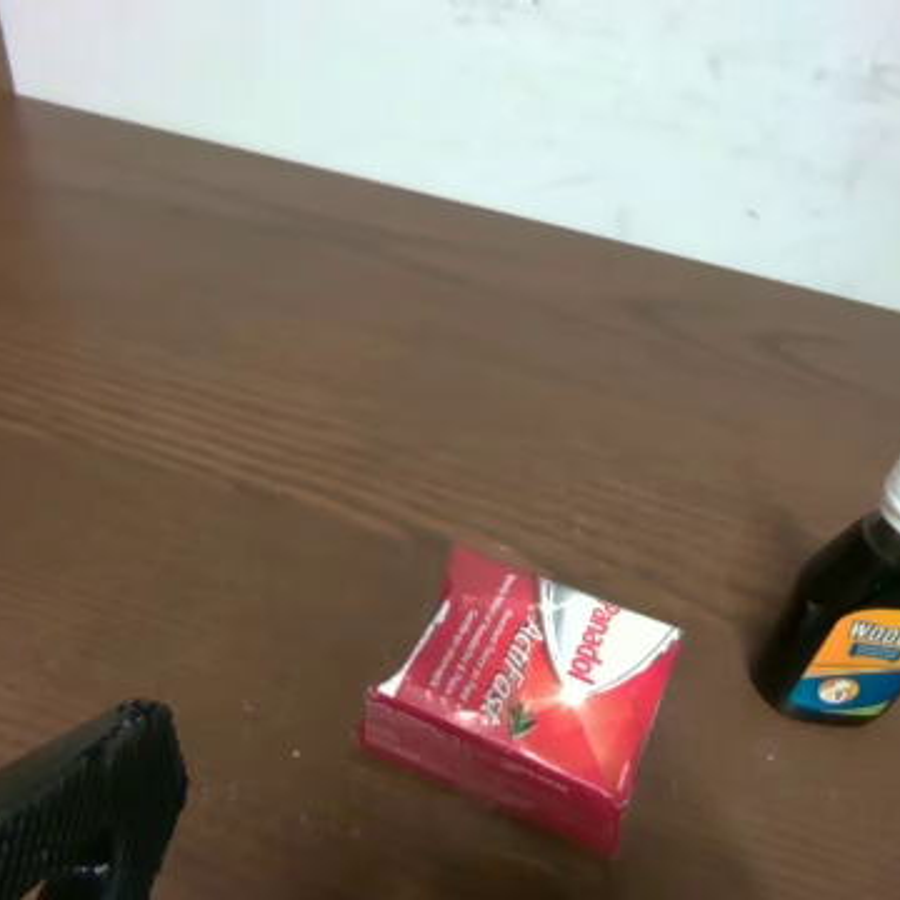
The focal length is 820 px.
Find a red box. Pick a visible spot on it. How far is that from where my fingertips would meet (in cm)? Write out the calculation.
Where the fingertips would meet: at (537, 738), depth ≈ 9.5 cm
Red box: at (521, 693), depth ≈ 24.6 cm
Forward = object depth − fingertip depth = 24.6 − 9.5 = 15.1 cm
Right of the fingertips ≈ -0.7 cm
Down from the fingertips ≈ 4.0 cm
Distance = √(forward² + right² + down²) = √(15.1² + (-0.7)² + 4.0²) = 15.6 cm
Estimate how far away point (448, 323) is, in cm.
48.0
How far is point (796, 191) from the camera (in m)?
0.563
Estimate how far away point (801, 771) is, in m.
0.280
